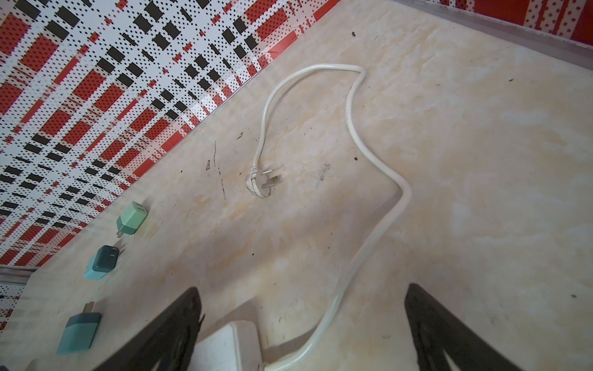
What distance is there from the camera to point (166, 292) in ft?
0.897

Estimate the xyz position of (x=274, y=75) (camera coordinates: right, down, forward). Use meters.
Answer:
(-0.049, -0.185, 0.390)

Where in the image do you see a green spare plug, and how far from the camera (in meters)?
(131, 219), 0.381 meters

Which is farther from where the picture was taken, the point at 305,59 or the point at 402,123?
the point at 305,59

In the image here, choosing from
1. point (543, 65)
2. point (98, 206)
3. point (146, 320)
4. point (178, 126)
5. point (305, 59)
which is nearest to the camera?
point (543, 65)

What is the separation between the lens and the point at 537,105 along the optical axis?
6.03 inches

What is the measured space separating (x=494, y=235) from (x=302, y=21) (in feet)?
1.558

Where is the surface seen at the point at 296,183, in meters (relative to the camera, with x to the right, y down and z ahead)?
(-0.004, 0.003, 0.241)

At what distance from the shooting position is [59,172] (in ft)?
1.654

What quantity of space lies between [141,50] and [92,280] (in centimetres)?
42.6

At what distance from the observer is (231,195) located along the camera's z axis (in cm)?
29.2

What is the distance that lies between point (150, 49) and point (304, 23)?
12.25 inches

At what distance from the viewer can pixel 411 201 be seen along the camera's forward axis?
0.553ft

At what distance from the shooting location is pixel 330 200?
20.8 centimetres

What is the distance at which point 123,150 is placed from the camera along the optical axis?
522 mm

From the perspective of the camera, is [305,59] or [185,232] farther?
[305,59]

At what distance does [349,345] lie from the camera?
0.147 m

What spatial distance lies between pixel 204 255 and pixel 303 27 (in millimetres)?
452
